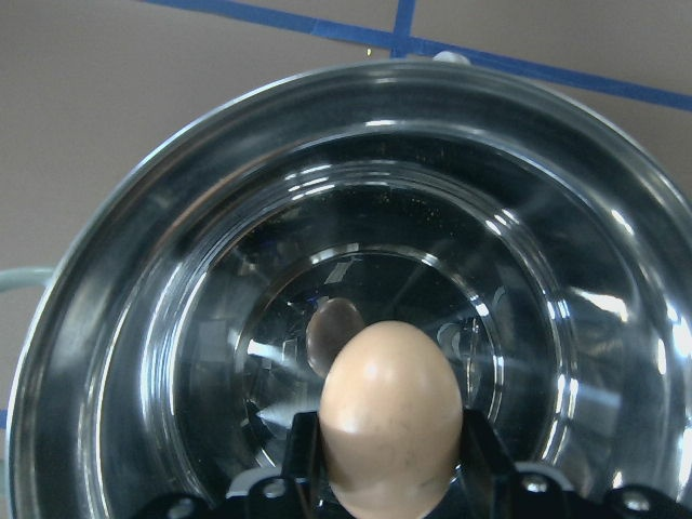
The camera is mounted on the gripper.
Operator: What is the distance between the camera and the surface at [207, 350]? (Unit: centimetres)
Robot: 22.3 cm.
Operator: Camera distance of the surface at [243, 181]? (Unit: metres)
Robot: 0.172 m.
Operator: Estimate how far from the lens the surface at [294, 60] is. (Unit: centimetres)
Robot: 28.1 cm.
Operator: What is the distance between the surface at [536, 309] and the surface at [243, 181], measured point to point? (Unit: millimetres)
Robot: 148 mm.
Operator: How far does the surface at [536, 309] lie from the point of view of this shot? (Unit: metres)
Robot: 0.234 m.
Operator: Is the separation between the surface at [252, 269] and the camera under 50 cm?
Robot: Yes.
